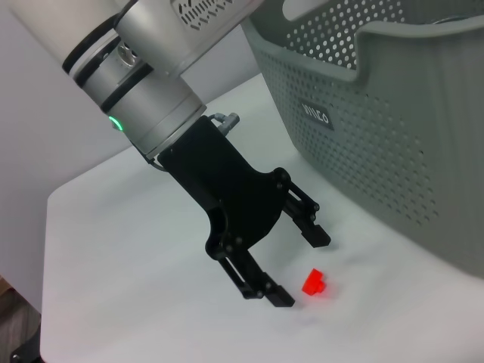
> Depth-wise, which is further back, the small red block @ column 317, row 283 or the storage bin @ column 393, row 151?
small red block
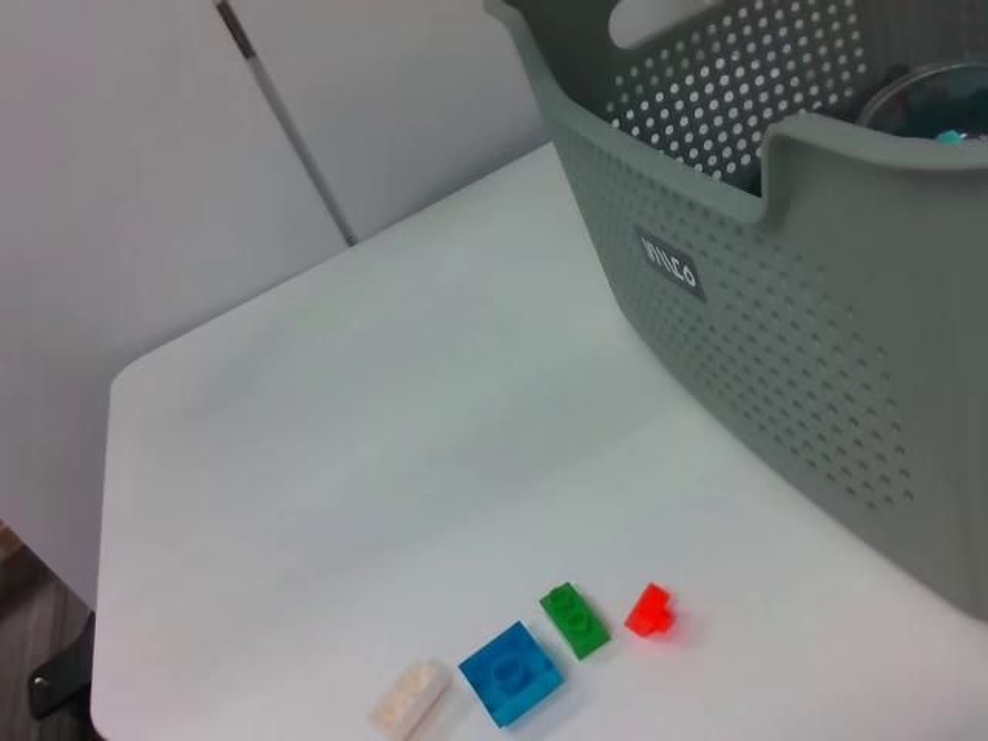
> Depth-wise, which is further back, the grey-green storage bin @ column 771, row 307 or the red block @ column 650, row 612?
red block
